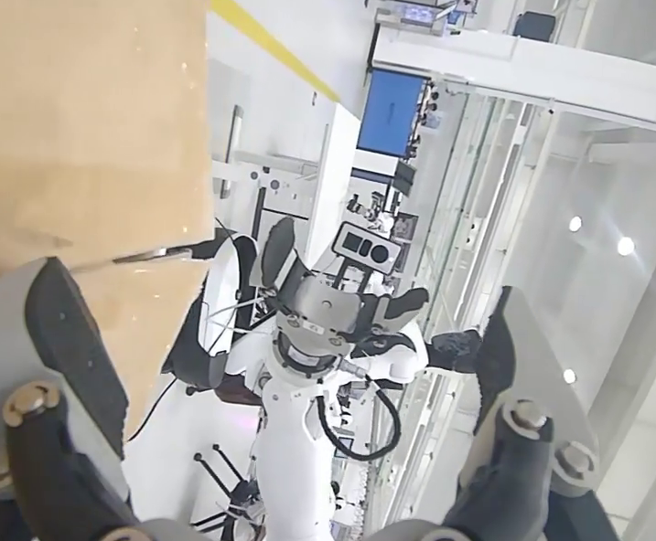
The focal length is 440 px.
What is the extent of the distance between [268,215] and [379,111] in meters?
4.541

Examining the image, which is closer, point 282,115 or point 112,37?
point 112,37

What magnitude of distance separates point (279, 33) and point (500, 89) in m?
4.918

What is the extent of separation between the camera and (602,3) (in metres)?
6.477

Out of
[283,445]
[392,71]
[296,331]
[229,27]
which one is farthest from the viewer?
[392,71]

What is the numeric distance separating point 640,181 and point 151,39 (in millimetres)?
8939

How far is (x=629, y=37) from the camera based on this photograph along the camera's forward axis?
6.572 m

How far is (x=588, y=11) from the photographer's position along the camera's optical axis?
6.515m

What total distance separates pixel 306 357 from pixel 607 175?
8.526 meters

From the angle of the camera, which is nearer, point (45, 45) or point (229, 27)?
point (45, 45)

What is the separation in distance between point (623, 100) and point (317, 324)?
25.353ft

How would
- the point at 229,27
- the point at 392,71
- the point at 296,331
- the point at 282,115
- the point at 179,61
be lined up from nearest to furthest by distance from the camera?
the point at 179,61 < the point at 296,331 < the point at 229,27 < the point at 282,115 < the point at 392,71

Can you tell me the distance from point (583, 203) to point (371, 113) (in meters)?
3.817

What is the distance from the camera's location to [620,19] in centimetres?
651.0

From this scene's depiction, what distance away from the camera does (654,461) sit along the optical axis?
22.837ft

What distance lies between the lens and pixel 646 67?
244.25 inches

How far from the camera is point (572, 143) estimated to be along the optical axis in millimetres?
7410

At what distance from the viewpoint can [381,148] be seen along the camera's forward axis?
7193 millimetres

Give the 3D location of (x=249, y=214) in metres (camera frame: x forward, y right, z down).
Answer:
(2.983, -0.535, -0.388)

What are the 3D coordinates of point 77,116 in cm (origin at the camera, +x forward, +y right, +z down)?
(13.4, -8.2, -5.1)

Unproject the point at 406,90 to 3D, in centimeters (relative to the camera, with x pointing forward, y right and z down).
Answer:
(699.0, 123.5, -284.5)

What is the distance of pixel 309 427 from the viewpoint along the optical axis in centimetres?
45.7

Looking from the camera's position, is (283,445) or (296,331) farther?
(283,445)
